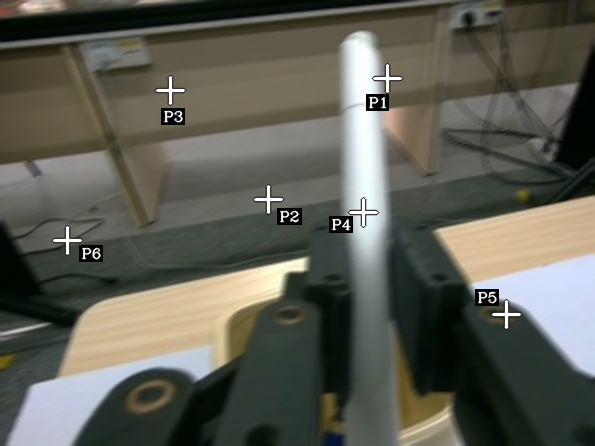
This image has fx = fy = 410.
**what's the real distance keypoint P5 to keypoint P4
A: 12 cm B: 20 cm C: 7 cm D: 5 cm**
D

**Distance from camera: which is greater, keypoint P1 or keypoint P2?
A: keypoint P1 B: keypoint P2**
B

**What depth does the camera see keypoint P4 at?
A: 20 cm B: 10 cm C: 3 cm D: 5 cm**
B

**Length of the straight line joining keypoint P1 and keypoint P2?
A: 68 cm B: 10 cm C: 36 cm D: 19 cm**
A

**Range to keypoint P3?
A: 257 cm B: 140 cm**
B

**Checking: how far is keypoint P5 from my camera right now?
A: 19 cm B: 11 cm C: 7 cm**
C

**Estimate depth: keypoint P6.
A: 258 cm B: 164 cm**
B

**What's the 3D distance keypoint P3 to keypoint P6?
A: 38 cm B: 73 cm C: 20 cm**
B

